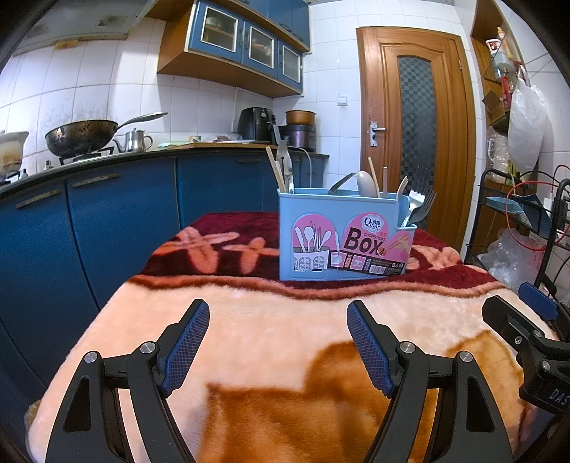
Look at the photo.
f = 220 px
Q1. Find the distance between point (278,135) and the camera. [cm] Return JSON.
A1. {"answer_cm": 123.9}

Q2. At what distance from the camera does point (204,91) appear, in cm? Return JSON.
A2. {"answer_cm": 111.2}

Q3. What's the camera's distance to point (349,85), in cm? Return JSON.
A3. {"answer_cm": 128.6}

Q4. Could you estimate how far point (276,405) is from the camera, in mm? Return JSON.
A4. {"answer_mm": 118}

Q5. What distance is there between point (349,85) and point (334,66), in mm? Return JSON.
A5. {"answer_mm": 224}

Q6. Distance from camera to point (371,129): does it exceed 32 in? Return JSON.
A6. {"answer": true}

